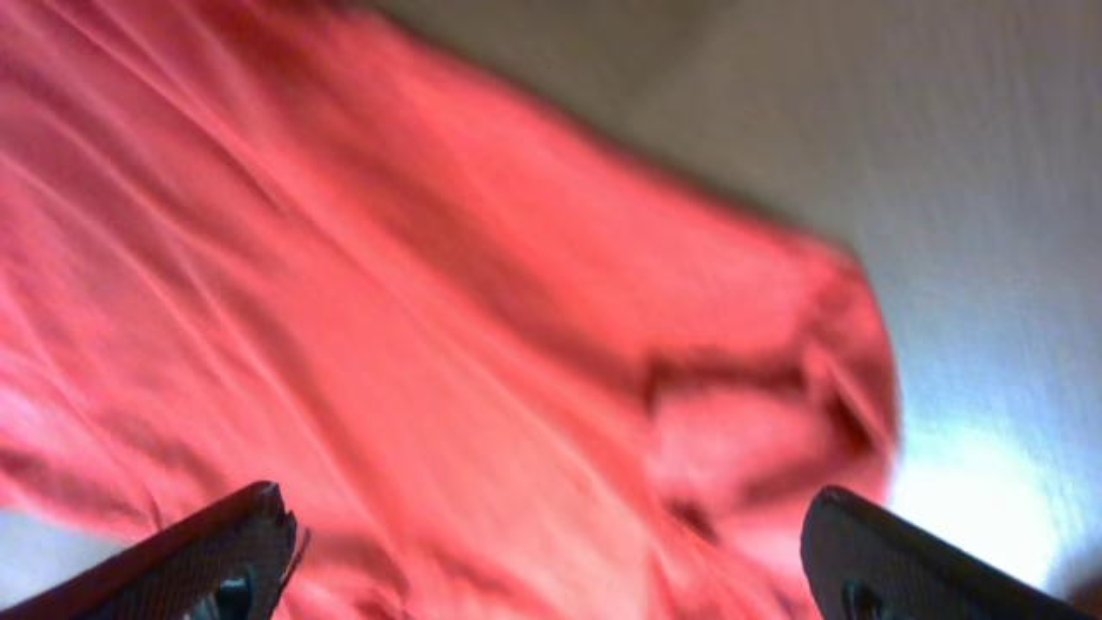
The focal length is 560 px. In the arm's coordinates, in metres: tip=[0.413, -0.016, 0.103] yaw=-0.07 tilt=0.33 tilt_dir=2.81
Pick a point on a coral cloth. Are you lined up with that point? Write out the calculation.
Coral cloth: at (369, 298)
Where the gripper would land: (647, 307)
Error right in the picture ≈ -0.115 m
Error up in the picture ≈ -0.011 m
Picture right, in the arm's axes = (cos(yaw), sin(yaw)) = (cos(-0.07), sin(-0.07)) = (0.998, -0.070)
Picture up, in the arm's axes = (-sin(yaw), cos(yaw)) = (0.070, 0.998)
Move = error right × picture right + error up × picture up = -0.115 × (0.998, -0.070) + (-0.011) × (0.070, 0.998) = (-0.116, -0.003) m
Target = tip + move = (0.413, -0.016) + (-0.116, -0.003) = (0.297, -0.019) m
Length of the move = √((-0.116)² + (-0.003)²) = 0.116 m
Lined up (within 0.02 m)? 0.116 ≥ 0.02, so no
